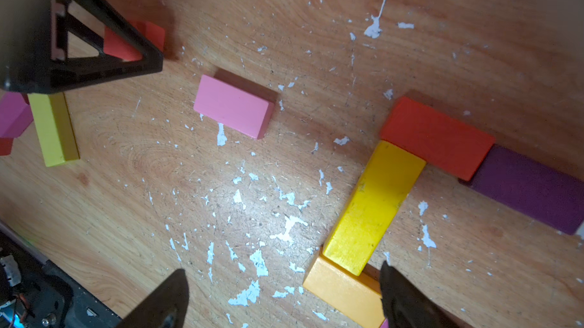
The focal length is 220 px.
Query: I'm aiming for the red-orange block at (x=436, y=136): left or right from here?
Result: right
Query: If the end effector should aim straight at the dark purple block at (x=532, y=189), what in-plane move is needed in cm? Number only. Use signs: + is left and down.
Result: [-14.5, -1.5]
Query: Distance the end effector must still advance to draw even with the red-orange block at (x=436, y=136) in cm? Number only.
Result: 6.6
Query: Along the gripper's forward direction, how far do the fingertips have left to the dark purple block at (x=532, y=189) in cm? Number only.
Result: 4.4
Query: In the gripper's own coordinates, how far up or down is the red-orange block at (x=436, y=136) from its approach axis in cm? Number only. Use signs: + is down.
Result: -3.8
